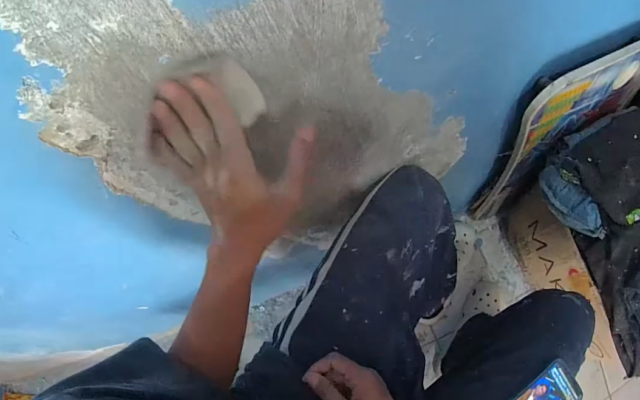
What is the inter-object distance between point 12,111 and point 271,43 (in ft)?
0.619

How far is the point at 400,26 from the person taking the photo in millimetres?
275

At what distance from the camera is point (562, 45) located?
36.4cm

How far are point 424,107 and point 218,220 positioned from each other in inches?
10.04

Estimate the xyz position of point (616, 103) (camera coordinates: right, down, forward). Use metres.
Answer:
(0.560, -0.178, 0.515)

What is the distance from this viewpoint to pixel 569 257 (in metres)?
0.564

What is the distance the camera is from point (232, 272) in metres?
0.339

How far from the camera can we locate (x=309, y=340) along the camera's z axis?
17.08 inches

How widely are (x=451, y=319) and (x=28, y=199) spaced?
905 millimetres

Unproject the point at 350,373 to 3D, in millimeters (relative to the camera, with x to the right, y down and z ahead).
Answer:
(38, 191, 382)

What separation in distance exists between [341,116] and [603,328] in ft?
2.067

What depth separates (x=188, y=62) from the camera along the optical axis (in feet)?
0.747

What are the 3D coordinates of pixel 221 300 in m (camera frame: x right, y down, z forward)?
(-0.096, 0.099, 0.350)

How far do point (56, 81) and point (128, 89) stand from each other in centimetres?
5.2

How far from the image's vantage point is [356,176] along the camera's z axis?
1.629 feet

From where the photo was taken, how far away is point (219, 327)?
359 millimetres

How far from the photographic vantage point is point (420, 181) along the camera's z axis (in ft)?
1.557
